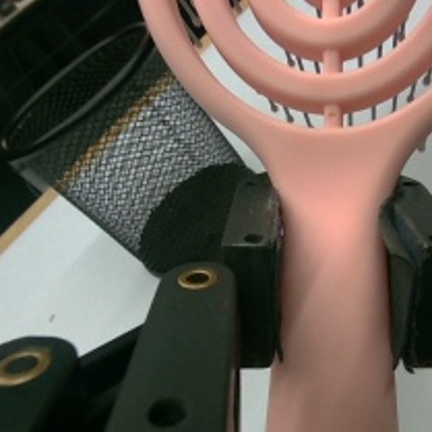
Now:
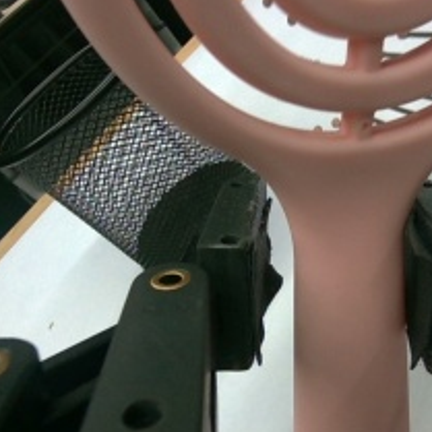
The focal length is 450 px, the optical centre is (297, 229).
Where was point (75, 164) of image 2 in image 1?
[81, 160]
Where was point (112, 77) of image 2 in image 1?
[123, 76]
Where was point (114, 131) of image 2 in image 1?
[121, 129]
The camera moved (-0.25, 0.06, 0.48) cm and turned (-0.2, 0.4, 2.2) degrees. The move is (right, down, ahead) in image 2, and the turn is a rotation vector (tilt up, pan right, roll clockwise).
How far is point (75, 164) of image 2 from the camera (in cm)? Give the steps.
Match in image 1: (81, 160)
Lens distortion: small
Without the rotation = (81, 160) rotated by (0.2, -0.4, -2.2) degrees = (74, 167)
Shift in y = 167 − 164 = 3 px, too small to triangulate
Estimated depth ≈ 19.0 cm
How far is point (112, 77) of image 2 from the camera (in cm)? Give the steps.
Match in image 1: (123, 76)
Lens distortion: small
Without the rotation = (123, 76) rotated by (0.2, -0.4, -2.2) degrees = (113, 81)
Shift in y = 81 − 77 = 4 px, too small to triangulate
Estimated depth ≈ 17.0 cm
